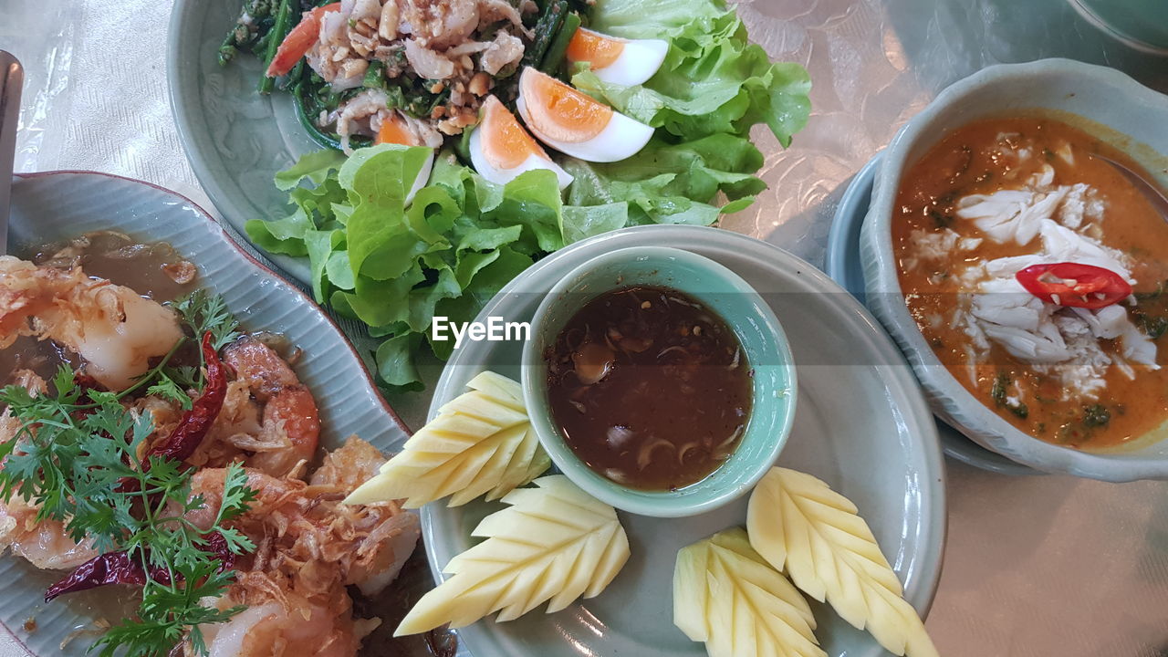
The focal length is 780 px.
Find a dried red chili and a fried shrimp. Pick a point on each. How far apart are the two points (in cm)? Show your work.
Dried red chili: pixel (131, 569), depth ~ 28.4 cm
Fried shrimp: pixel (277, 408), depth ~ 31.0 cm
Difference across the image ~ 7.0 cm
Depth difference = 31.0 - 28.4 = 2.6 cm
Straight-line distance = sqrt(difference across the image**2 + depth difference**2) = sqrt(7.0**2 + 2.6**2) = 7.5 cm
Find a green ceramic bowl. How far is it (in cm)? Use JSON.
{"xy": [746, 331], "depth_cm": 25.7}
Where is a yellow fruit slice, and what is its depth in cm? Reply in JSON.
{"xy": [526, 559], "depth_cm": 23.5}
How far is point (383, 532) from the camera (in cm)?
28.1
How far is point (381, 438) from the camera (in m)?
0.31
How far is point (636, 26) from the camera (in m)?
0.36
